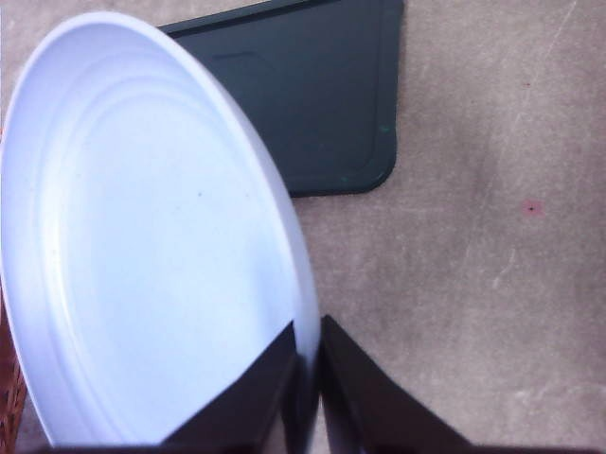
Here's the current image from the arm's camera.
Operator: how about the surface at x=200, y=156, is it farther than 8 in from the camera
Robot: No
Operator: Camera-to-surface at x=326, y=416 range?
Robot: 4.1 in
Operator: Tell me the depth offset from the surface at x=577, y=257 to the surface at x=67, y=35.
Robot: -2.7 in
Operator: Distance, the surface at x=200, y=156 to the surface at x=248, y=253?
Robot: 1.5 in
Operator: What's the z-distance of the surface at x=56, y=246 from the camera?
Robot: 8.4 in
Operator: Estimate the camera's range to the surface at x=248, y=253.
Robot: 5.5 in
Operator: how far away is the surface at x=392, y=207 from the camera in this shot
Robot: 10.2 in
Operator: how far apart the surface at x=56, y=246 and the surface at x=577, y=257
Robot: 10.2 in
